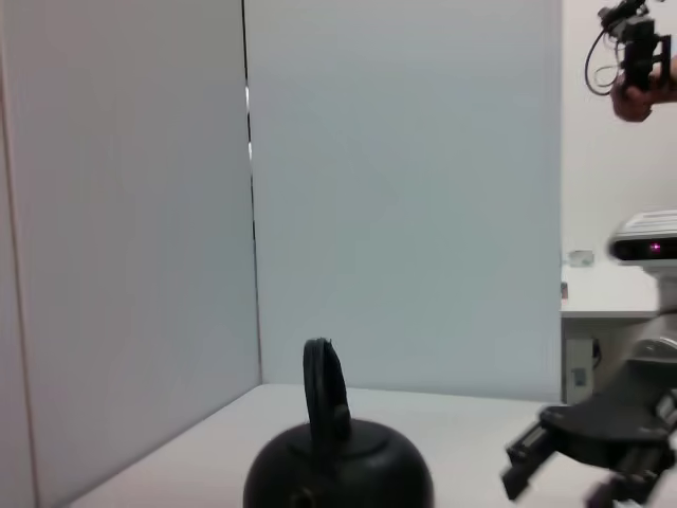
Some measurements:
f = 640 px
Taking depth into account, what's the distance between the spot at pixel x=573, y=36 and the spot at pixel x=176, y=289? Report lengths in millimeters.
Around 1989 millimeters.
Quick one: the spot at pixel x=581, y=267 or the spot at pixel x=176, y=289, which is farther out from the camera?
The spot at pixel x=581, y=267.
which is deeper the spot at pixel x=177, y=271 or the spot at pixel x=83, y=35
The spot at pixel x=177, y=271.
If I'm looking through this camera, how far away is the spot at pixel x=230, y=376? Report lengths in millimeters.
Around 825 millimeters.
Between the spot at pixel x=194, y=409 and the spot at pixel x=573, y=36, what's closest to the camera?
The spot at pixel x=194, y=409.
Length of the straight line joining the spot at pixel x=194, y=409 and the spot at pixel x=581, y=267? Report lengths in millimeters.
Around 1855 millimeters.
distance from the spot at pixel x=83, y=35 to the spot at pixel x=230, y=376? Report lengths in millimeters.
Around 439 millimeters.
